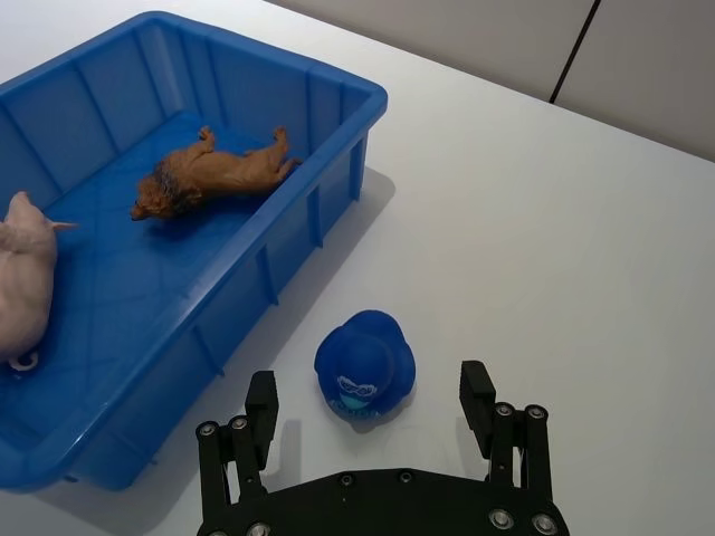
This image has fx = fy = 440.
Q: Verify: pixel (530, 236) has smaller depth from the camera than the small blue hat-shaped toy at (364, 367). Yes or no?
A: no
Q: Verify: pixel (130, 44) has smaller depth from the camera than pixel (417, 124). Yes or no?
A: yes
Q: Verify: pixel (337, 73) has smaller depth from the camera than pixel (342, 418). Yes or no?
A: no
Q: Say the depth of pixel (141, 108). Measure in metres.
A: 0.300 m
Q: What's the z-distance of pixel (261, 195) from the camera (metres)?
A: 0.282 m
